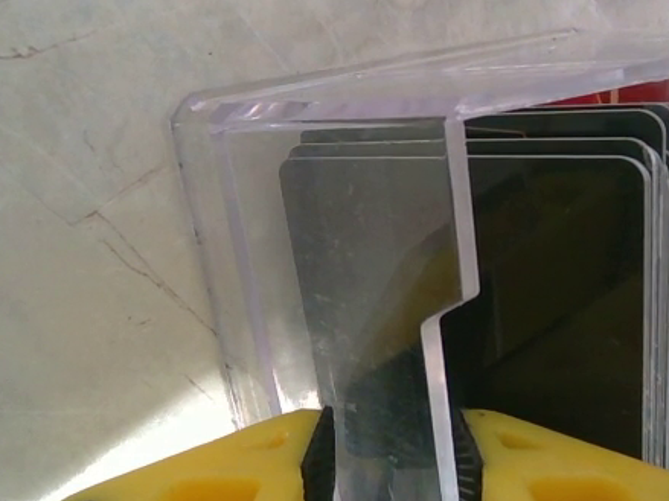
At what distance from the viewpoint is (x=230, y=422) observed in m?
0.111

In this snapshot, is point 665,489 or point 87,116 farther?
point 87,116

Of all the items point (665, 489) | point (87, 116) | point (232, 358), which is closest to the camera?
point (665, 489)

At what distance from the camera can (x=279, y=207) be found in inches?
4.08

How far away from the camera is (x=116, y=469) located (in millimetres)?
103

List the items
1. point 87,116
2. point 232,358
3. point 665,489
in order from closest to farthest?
point 665,489
point 87,116
point 232,358

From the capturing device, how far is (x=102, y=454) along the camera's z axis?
3.97 inches

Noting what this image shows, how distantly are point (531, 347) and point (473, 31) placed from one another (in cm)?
7.0

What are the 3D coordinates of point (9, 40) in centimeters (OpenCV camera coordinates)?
(-4.3, -2.8, 8.1)

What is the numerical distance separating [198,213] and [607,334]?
6.4cm

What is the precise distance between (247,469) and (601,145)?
2.23 inches

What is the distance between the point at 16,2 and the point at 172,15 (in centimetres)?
2.0

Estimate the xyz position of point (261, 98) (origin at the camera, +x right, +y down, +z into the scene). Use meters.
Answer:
(-0.012, -0.025, 0.099)

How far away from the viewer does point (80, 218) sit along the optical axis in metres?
0.091

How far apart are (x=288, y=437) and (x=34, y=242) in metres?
0.045

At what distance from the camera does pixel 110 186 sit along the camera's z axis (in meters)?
0.092

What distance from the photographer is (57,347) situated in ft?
0.307

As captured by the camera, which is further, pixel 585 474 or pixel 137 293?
pixel 137 293

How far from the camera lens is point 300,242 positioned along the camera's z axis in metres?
0.102

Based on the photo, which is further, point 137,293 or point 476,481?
point 137,293

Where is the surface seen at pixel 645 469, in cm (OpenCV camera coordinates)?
(3.6, 2.5, 6.7)

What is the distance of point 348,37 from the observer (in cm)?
10.5

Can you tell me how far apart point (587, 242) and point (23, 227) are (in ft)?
0.250
